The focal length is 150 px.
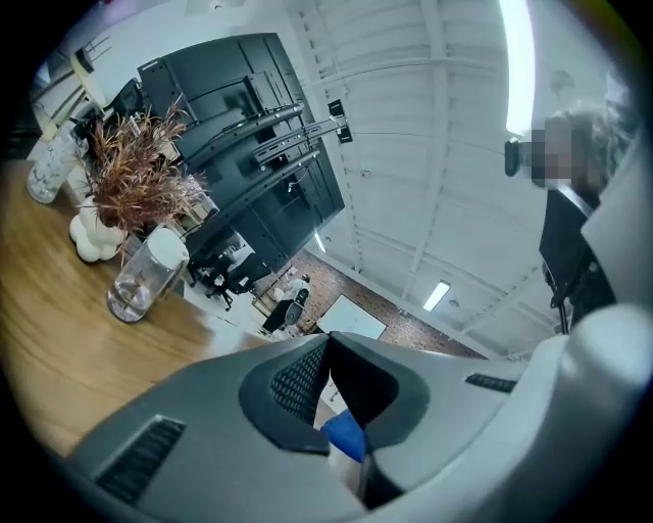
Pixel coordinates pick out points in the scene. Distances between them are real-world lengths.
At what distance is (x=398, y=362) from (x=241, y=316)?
2985mm

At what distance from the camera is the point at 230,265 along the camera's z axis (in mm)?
2208

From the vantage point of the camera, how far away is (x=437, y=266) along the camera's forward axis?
7.538 ft

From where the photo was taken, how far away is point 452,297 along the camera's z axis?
2502mm

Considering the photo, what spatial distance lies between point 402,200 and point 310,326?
321.5 centimetres

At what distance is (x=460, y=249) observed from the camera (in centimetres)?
181.4

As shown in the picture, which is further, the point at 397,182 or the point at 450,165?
the point at 397,182

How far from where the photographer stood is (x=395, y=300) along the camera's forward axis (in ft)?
11.783

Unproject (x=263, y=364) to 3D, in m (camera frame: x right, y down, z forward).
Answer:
(-0.031, 0.051, 0.062)

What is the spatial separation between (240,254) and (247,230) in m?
1.959

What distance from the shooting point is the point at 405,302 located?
3492mm

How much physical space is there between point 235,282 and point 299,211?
6.110 feet

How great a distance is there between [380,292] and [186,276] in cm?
398.7

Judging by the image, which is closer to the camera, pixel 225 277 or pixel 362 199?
pixel 225 277

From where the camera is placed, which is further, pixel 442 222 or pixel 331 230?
pixel 331 230

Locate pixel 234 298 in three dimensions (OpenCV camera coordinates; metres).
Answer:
(-1.866, 0.817, 2.729)

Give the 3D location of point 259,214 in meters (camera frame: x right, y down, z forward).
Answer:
(-0.311, -0.200, 0.653)

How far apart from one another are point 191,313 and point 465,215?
7.960 ft

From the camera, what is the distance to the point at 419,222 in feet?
6.710

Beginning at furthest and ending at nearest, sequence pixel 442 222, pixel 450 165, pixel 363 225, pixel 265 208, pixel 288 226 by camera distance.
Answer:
pixel 363 225, pixel 442 222, pixel 450 165, pixel 288 226, pixel 265 208

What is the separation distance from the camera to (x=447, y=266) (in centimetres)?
217.2

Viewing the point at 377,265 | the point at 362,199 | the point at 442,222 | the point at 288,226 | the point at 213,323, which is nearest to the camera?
the point at 213,323

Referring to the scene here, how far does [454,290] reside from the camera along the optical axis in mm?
2358
